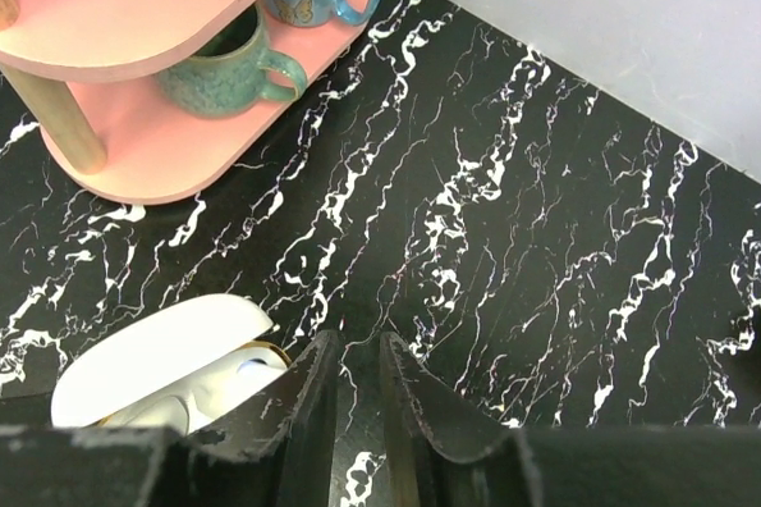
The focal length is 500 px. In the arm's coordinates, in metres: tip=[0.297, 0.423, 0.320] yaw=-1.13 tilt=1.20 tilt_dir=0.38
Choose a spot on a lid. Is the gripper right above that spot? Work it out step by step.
Lid: pixel (157, 350)
Spot straight below the gripper: (306, 412)
Gap right in the image ~ -0.048 m
Gap up in the image ~ -0.008 m, ignoring height (the point only appears above the landing spot because of the viewpoint)
Image right, in the arm's axes = (cos(yaw), sin(yaw)) = (cos(-1.13), sin(-1.13)) = (0.427, -0.904)
Image up, in the arm's axes = (-sin(yaw), cos(yaw)) = (0.904, 0.427)
Move = gap right * image right + gap up * image up = -0.048 * (0.427, -0.904) + (-0.008) * (0.904, 0.427) = (-0.028, 0.040) m
Target = tip + move = (0.297, 0.423) + (-0.028, 0.040) = (0.269, 0.463) m
Length of the move = sqrt((-0.028)**2 + 0.040**2) = 0.049 m
Lined up (within 0.02 m)? 0.049 >= 0.02, so no
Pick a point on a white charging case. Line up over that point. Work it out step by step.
White charging case: pixel (187, 362)
Spot straight below the gripper: (306, 412)
Gap right in the image ~ -0.042 m
Gap up in the image ~ -0.011 m, ignoring height (the point only appears above the landing spot because of the viewpoint)
Image right, in the arm's axes = (cos(yaw), sin(yaw)) = (cos(-1.13), sin(-1.13)) = (0.427, -0.904)
Image up, in the arm's axes = (-sin(yaw), cos(yaw)) = (0.904, 0.427)
Move = gap right * image right + gap up * image up = -0.042 * (0.427, -0.904) + (-0.011) * (0.904, 0.427) = (-0.028, 0.033) m
Target = tip + move = (0.297, 0.423) + (-0.028, 0.033) = (0.269, 0.456) m
Length of the move = sqrt((-0.028)**2 + 0.033**2) = 0.043 m
Lined up before the move (within 0.02 m)? 0.043 >= 0.02, so no
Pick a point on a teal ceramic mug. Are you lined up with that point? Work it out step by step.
Teal ceramic mug: pixel (220, 81)
Spot straight below the gripper: (306, 412)
Gap right in the image ~ -0.081 m
Gap up in the image ~ 0.252 m
Image right, in the arm's axes = (cos(yaw), sin(yaw)) = (cos(-1.13), sin(-1.13)) = (0.427, -0.904)
Image up, in the arm's axes = (-sin(yaw), cos(yaw)) = (0.904, 0.427)
Move = gap right * image right + gap up * image up = -0.081 * (0.427, -0.904) + 0.252 * (0.904, 0.427) = (0.193, 0.181) m
Target = tip + move = (0.297, 0.423) + (0.193, 0.181) = (0.490, 0.604) m
Length of the move = sqrt(0.193**2 + 0.181**2) = 0.265 m
Lined up (within 0.02 m)? 0.265 >= 0.02, so no
